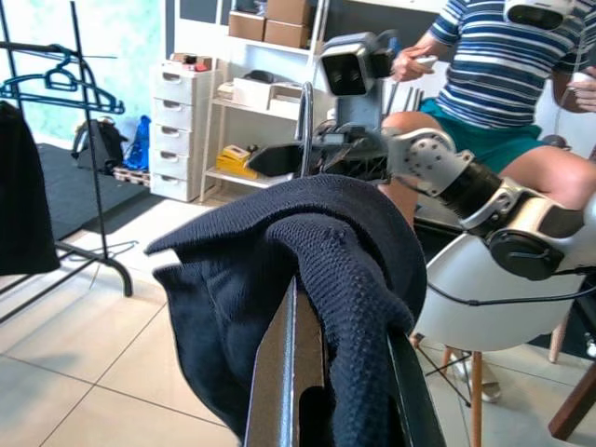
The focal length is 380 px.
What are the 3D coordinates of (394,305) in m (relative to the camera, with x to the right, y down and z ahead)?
(0.018, 0.016, 0.072)

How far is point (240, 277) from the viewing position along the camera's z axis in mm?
112

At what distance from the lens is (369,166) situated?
370 millimetres

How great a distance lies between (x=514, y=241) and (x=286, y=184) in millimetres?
353

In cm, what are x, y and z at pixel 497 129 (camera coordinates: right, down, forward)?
(55.9, -26.4, 107.6)

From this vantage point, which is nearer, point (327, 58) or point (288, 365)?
point (288, 365)

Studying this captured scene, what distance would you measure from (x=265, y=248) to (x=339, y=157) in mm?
249

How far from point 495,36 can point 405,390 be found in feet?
4.009

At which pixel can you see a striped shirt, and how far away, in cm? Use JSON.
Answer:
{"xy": [504, 56], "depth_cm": 103.8}

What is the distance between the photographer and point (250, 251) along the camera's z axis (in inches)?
4.31

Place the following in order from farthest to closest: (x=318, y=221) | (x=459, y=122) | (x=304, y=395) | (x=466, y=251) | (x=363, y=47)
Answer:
(x=459, y=122)
(x=466, y=251)
(x=363, y=47)
(x=318, y=221)
(x=304, y=395)

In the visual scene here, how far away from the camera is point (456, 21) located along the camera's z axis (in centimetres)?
112.5

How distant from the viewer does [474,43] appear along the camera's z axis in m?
1.066

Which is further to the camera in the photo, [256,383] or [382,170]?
[382,170]

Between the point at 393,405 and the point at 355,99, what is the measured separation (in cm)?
32.5

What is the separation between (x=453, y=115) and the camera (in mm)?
1121

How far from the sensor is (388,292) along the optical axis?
7.3 cm

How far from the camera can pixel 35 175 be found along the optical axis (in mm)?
906
